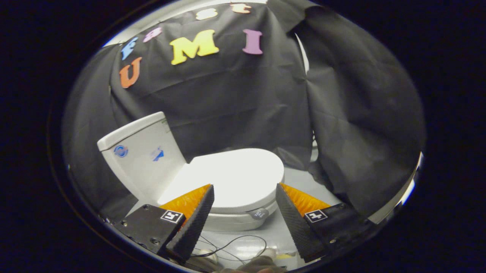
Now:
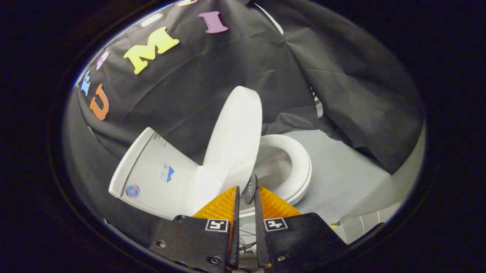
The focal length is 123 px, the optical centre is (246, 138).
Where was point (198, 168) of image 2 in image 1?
[184, 164]
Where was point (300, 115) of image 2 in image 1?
[295, 154]
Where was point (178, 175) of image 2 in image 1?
[165, 161]
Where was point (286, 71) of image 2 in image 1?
[297, 109]
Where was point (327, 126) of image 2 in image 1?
[316, 170]
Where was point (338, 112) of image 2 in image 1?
[329, 157]
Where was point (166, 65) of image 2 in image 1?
[199, 67]
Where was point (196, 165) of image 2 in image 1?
[184, 162]
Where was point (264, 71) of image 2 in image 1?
[276, 103]
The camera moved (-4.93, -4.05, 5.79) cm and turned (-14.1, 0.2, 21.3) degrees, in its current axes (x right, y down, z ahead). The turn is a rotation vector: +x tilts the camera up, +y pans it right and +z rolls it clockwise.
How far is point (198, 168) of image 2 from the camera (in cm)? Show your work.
Same point in image 1: (184, 164)
Lens distortion: too large to triangulate
Depth ≈ 59.3 cm
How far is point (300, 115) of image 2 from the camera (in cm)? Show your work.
Same point in image 1: (295, 154)
Lens distortion: too large to triangulate
Depth ≈ 91.3 cm
